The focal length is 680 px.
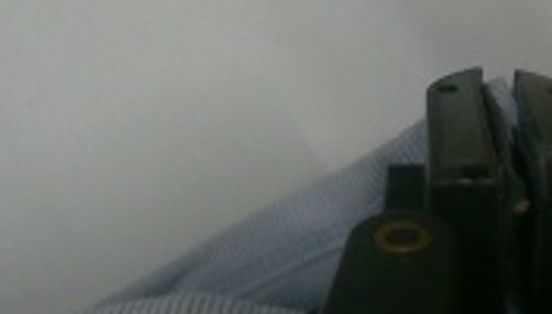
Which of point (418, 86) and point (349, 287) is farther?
point (418, 86)

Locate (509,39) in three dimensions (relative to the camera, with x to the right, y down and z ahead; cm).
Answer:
(6.2, -3.1, 17.2)

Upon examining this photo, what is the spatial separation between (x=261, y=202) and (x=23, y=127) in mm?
59

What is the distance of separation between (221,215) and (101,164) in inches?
1.20

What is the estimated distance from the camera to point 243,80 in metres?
0.176

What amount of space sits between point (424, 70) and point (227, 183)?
0.057m

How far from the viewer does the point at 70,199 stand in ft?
0.566

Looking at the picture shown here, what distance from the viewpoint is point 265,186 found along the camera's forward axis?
0.169 m

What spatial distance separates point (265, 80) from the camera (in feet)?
0.574

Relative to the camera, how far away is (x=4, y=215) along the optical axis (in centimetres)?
17.3

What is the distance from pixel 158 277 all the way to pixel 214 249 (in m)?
0.014

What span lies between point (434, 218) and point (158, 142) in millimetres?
107

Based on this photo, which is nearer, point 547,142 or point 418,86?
point 547,142

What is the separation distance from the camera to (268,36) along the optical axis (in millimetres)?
177

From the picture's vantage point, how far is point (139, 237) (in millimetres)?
169

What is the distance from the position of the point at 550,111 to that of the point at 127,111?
0.361ft

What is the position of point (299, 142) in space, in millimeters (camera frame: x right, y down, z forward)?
(6, -4, 171)

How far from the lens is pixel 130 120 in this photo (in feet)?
0.575

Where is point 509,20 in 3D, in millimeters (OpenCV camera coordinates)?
(62, -36, 174)

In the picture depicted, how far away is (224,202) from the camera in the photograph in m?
0.169

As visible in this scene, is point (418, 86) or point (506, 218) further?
point (418, 86)
